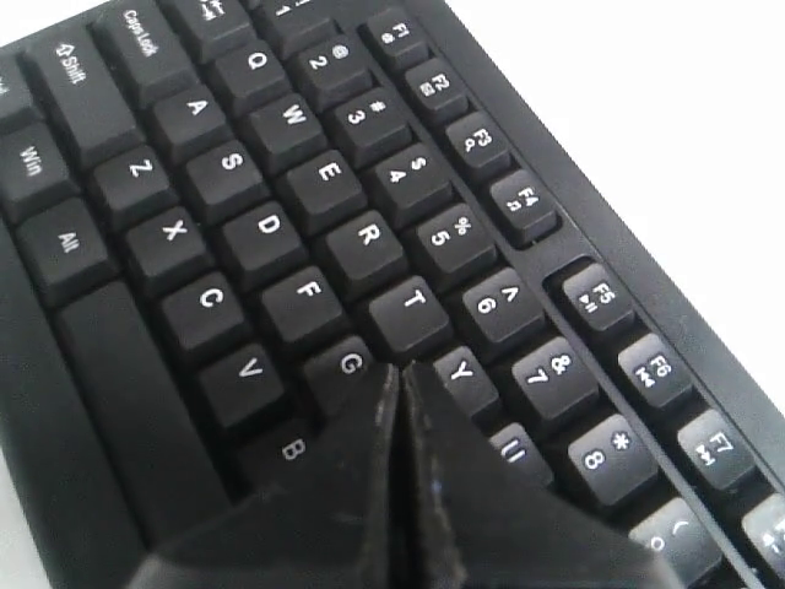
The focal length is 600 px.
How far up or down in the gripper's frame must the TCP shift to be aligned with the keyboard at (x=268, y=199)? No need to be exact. Up by 39 mm
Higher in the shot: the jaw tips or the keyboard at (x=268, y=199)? The keyboard at (x=268, y=199)
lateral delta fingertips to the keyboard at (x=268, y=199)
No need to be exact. Left by 31 mm
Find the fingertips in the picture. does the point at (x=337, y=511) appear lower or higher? Lower
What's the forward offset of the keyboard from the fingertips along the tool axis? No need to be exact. 41 mm
